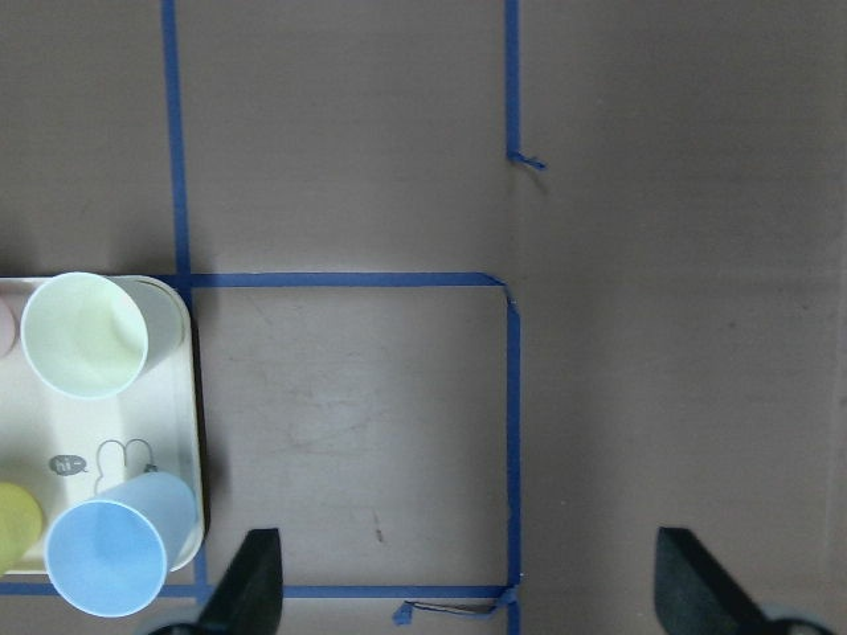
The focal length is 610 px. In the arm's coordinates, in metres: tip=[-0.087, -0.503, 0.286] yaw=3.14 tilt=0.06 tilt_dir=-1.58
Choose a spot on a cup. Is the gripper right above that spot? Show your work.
Cup: at (113, 548)
Going straight down, the gripper lands at: (447, 375)
Offset right in the picture: about -0.241 m
Offset up in the picture: about -0.114 m
Picture right, in the arm's axes = (cos(yaw), sin(yaw)) = (cos(3.14), sin(3.14)) = (-1.000, 0.002)
Picture up, in the arm's axes = (-sin(yaw), cos(yaw)) = (-0.002, -1.000)
Move = offset right * picture right + offset up * picture up = -0.241 * (-1.000, 0.002) + (-0.114) * (-0.002, -1.000) = (0.241, 0.114) m
New position = tip + move = (-0.087, -0.503) + (0.241, 0.114) = (0.154, -0.389) m
Length of the move = sqrt(0.241^2 + 0.114^2) = 0.267 m
Lined up (within 0.02 m)? 0.267 >= 0.02, so no
